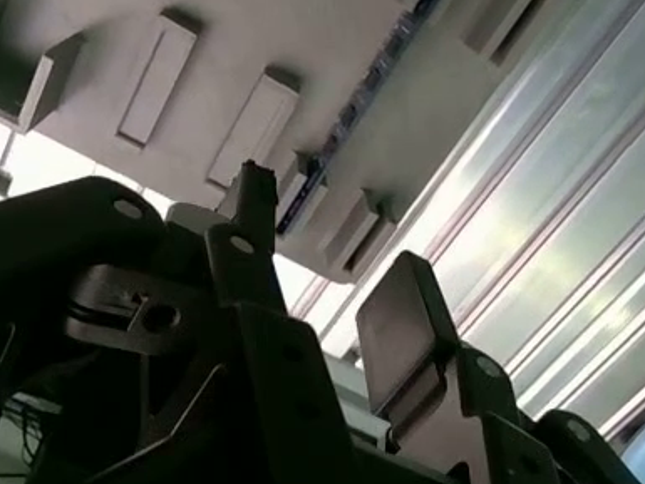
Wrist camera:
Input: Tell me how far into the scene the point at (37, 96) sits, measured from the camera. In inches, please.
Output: 9.6 inches
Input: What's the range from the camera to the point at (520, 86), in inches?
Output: 11.8 inches
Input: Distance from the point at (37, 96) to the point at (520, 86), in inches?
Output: 7.9 inches
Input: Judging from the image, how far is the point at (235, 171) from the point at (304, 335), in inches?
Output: 8.0 inches
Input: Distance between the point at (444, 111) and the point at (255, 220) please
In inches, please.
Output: 7.2 inches
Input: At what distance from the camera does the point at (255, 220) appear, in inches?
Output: 5.2 inches
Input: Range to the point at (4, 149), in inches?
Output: 11.8 inches
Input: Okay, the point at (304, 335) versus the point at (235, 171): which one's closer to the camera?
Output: The point at (304, 335)
